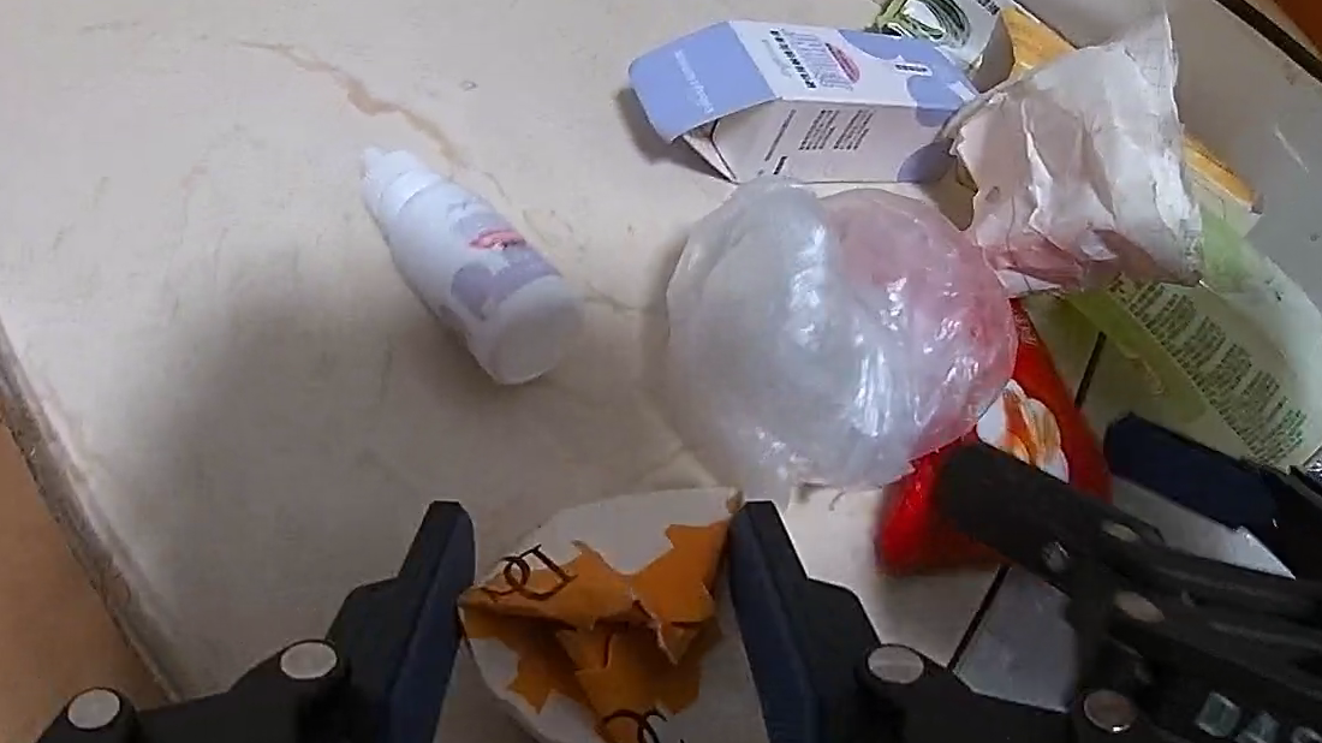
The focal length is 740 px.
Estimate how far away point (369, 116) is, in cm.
19.5
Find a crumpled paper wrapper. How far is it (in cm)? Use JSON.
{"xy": [595, 642], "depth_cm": 9.9}
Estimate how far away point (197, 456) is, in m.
0.14
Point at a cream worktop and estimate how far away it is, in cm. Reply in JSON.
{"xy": [174, 125], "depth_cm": 18.1}
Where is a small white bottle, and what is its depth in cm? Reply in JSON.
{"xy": [475, 269], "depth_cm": 14.1}
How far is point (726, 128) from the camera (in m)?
0.18
